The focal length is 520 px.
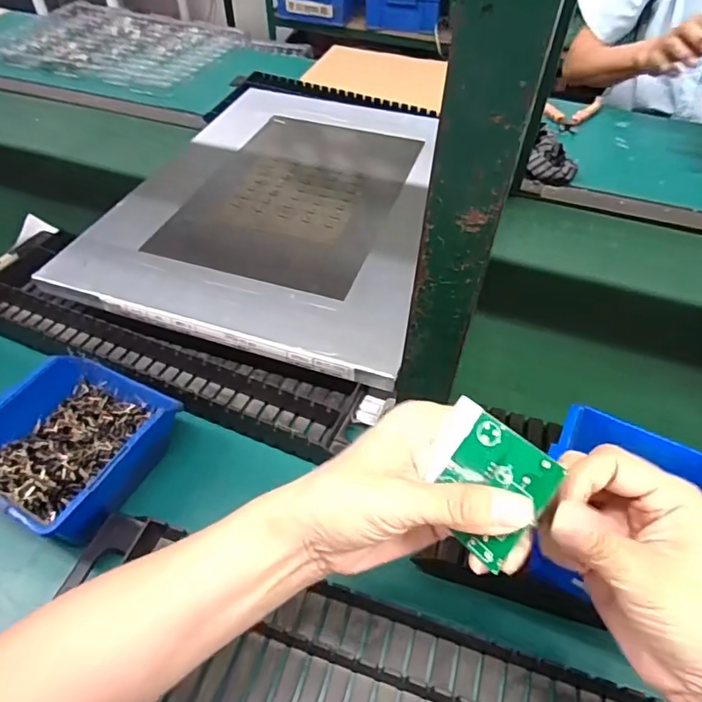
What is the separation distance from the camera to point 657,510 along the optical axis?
22.8cm

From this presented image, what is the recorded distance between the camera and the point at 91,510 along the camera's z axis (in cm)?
36.8

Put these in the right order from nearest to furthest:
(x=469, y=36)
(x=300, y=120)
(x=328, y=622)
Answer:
1. (x=469, y=36)
2. (x=328, y=622)
3. (x=300, y=120)

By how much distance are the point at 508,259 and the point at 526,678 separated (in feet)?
1.55

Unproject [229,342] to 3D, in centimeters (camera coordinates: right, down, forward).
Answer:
(-10.8, -0.8, 46.4)

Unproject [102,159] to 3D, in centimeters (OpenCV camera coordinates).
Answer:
(-39.6, -30.6, 83.3)

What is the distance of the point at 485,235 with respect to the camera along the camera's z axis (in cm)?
28.0

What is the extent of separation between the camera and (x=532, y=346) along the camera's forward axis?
533mm

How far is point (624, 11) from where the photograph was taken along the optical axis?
1.07 m

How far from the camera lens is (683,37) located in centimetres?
78.4

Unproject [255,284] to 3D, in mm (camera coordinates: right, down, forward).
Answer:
(-94, -66, 514)

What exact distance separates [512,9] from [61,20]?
4.235 feet

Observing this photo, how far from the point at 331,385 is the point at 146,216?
299 millimetres

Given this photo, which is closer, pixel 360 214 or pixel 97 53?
pixel 360 214

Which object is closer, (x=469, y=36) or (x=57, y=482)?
(x=469, y=36)

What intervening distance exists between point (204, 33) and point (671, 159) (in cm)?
92.4

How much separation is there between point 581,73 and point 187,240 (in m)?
0.91

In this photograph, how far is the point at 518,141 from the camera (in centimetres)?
23.9

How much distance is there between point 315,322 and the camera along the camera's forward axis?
18.57 inches

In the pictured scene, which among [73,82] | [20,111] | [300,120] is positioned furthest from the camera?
[73,82]

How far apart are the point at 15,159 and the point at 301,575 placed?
84.0cm

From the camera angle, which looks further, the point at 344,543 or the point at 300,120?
the point at 300,120

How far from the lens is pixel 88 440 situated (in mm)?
417
